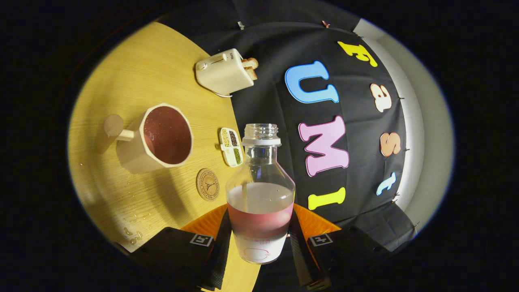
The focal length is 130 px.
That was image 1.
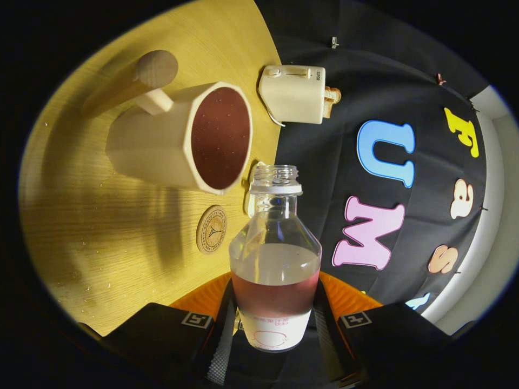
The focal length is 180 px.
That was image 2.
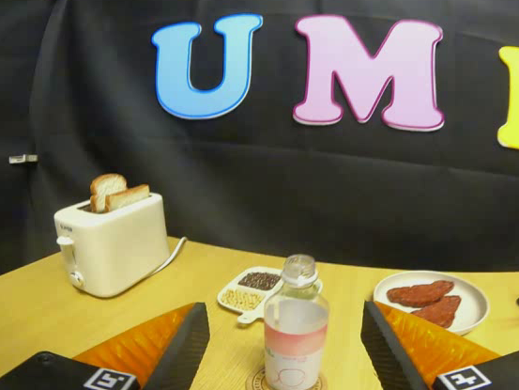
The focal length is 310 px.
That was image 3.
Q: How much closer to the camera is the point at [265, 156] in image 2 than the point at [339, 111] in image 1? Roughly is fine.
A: 116 mm.
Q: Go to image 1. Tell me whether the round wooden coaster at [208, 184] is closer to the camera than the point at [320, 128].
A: Yes.
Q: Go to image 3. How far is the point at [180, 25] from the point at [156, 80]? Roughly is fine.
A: 190 mm.
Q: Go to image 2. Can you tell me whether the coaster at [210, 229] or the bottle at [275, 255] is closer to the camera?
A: The bottle.
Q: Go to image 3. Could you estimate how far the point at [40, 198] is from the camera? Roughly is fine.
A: 1019 mm.
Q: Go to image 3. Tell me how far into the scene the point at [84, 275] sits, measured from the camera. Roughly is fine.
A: 446 mm.
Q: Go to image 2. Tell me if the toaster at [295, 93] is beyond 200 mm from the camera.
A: Yes.
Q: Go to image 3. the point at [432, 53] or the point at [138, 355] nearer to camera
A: The point at [138, 355].
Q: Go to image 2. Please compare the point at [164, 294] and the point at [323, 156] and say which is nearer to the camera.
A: The point at [164, 294].
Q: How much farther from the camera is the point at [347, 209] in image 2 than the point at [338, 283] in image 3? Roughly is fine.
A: 138 mm.
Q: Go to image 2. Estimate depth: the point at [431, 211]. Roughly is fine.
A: 546 mm.
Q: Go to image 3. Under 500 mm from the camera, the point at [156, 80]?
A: No.
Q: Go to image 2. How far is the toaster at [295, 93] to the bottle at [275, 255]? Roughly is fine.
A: 388 mm.
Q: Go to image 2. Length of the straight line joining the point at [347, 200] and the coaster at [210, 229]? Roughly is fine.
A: 587 mm.
